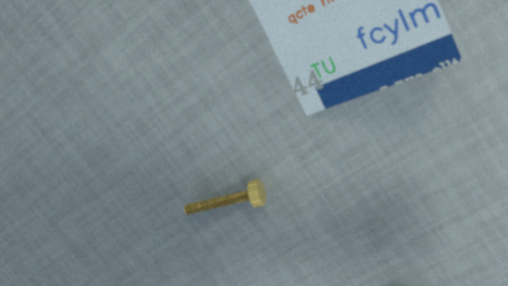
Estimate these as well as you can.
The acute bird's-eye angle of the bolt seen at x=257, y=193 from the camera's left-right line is 18 degrees.
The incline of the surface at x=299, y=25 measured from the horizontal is 26 degrees.
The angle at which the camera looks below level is 69 degrees.
